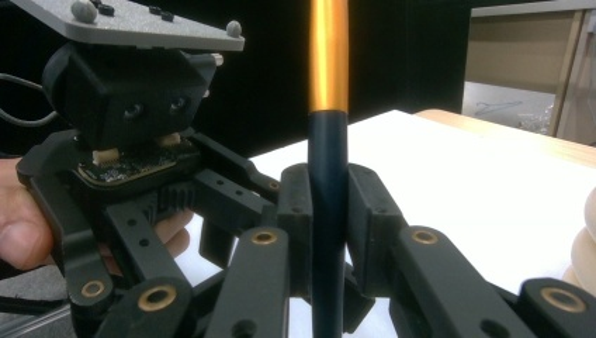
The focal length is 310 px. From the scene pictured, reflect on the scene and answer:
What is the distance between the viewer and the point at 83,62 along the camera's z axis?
10.5 cm

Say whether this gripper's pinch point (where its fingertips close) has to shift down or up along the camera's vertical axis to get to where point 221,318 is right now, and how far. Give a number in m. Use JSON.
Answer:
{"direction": "down", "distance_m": 0.016}

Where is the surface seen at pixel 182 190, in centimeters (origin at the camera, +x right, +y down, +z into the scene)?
(-5.4, 1.0, 14.3)

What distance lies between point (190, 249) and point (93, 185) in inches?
9.70

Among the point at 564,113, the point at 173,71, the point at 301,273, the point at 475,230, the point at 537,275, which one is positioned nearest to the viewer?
the point at 301,273

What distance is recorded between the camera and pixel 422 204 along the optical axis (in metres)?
0.340

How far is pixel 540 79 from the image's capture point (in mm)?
1425

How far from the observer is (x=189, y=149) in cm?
14.3

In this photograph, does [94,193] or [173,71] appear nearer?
[94,193]

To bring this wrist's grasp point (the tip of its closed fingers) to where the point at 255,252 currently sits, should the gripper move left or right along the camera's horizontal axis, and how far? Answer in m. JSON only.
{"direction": "left", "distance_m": 0.017}

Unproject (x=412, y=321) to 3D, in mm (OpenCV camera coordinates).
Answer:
(24, 32, 63)

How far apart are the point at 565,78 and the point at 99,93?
1.752 meters

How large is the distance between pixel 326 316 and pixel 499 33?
1900mm

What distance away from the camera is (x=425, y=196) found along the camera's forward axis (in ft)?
1.160

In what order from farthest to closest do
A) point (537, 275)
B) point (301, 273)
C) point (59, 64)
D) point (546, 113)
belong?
point (546, 113) > point (537, 275) > point (59, 64) > point (301, 273)

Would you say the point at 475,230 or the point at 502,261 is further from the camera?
the point at 475,230

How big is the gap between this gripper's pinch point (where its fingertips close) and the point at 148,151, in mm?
79

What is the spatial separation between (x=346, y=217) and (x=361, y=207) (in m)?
0.015

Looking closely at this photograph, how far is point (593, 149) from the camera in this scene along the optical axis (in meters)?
0.407

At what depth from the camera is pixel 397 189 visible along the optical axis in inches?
14.79

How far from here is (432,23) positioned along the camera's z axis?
1098 mm

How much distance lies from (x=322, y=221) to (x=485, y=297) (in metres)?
0.047

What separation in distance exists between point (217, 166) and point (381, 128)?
442 mm

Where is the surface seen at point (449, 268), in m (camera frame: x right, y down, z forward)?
(0.029, 0.019, 0.058)

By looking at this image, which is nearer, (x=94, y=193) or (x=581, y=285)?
(x=94, y=193)

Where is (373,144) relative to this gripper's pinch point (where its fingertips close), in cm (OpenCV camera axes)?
(11.5, -4.7, 38.6)

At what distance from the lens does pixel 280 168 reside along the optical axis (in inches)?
18.58
